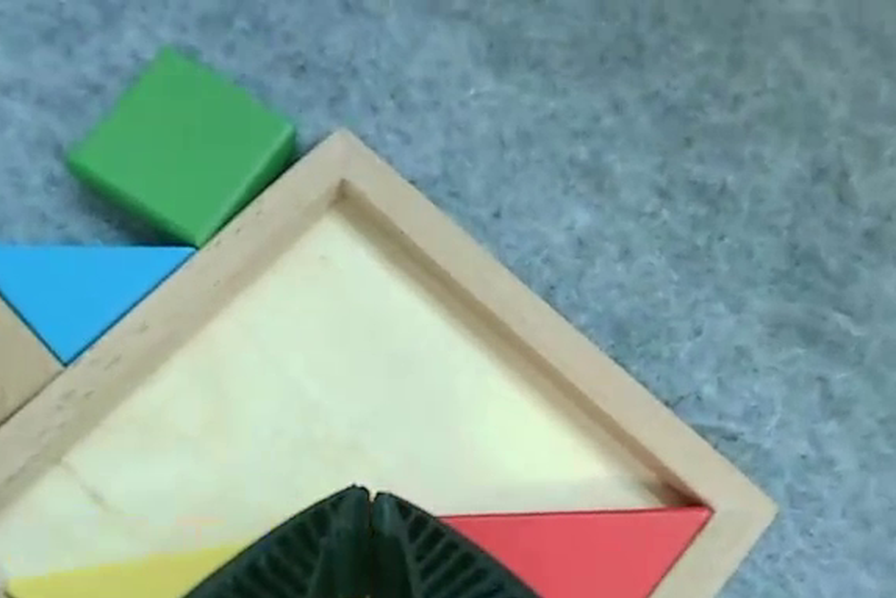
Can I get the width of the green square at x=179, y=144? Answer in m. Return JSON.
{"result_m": 0.035}

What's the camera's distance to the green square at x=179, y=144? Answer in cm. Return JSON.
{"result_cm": 14.6}

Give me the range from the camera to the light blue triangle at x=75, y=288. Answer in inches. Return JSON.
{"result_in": 5.4}

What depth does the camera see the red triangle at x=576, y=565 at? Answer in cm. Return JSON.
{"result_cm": 13.1}

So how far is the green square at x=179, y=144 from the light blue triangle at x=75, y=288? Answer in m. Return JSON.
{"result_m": 0.036}

